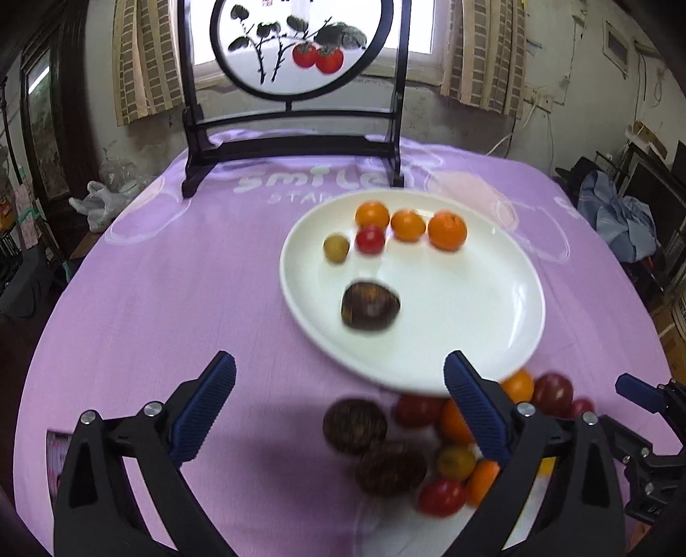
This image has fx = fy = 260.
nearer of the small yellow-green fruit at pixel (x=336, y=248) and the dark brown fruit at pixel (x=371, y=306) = The dark brown fruit.
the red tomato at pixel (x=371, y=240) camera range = 25.8 centimeters.
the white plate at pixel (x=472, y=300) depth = 23.3 centimeters.
